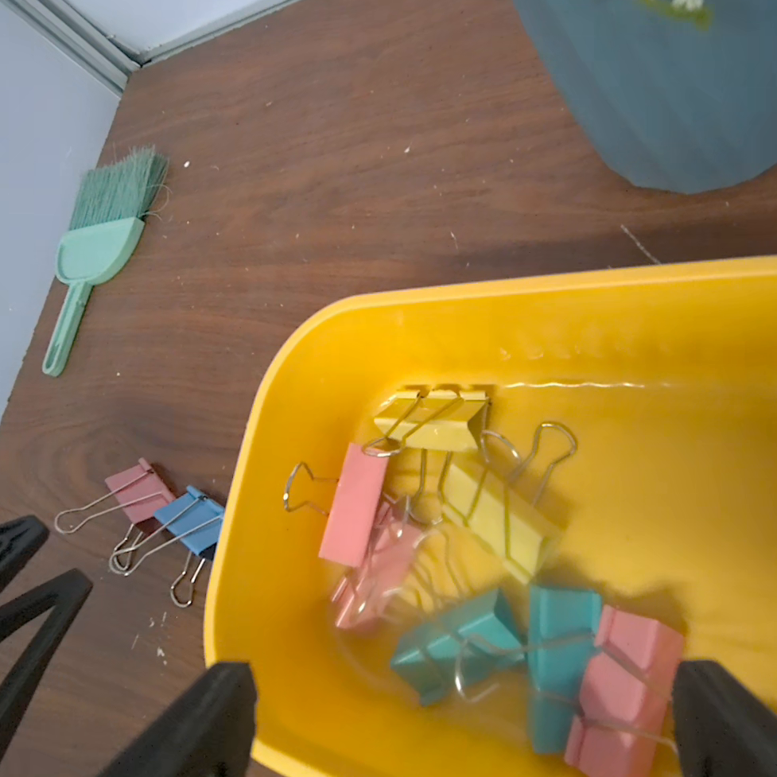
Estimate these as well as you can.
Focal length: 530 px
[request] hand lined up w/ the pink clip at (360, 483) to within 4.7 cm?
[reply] No
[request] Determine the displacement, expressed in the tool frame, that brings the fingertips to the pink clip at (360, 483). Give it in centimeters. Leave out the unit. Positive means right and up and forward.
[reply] (-4.0, -6.3, 14.7)
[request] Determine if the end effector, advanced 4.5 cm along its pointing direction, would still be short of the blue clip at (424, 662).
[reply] Yes
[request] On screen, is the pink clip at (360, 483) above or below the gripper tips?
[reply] Above
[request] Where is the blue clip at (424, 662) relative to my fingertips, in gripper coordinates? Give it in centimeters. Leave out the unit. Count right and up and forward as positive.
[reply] (-0.8, -10.1, 8.6)
